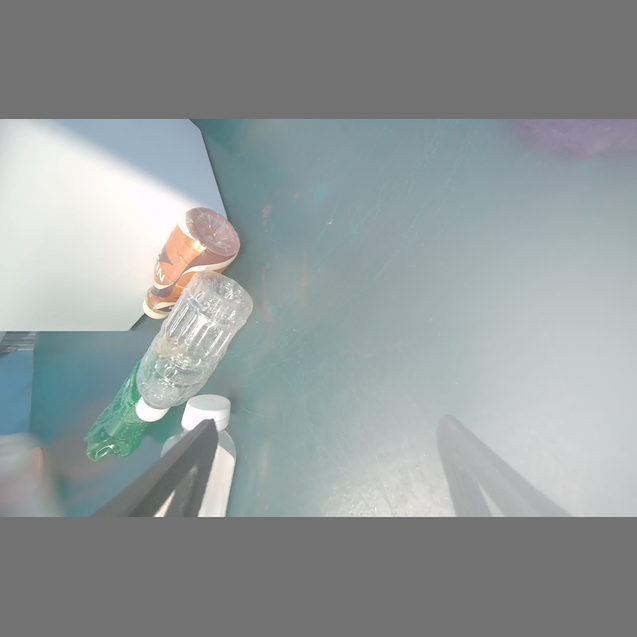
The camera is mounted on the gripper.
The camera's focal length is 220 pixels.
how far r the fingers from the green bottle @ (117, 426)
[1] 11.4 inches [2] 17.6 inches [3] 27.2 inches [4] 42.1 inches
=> 1
